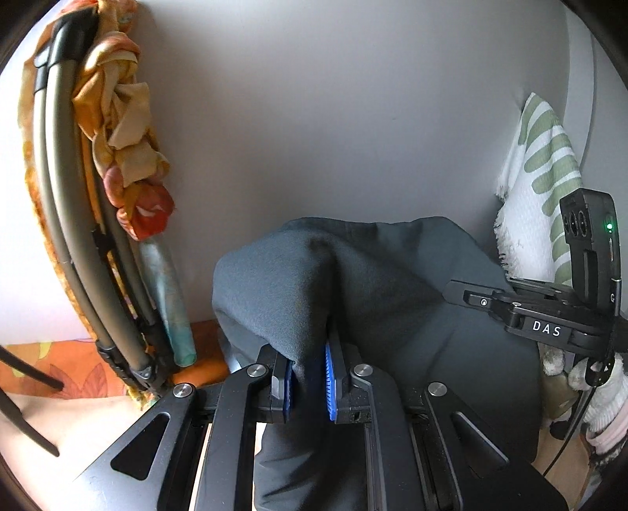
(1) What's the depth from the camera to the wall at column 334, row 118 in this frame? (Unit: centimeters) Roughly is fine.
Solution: Maybe 17 cm.
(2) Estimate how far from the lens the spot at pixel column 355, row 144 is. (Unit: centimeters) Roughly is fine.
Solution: 19 cm or so.
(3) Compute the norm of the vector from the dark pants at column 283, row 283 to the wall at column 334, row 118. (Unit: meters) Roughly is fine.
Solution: Roughly 0.14 m in a straight line.
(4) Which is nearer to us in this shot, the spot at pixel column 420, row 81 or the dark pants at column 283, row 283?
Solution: Should be the dark pants at column 283, row 283.
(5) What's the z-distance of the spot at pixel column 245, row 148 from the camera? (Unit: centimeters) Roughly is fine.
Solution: Maybe 16 cm.
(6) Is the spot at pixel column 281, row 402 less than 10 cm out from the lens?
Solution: yes
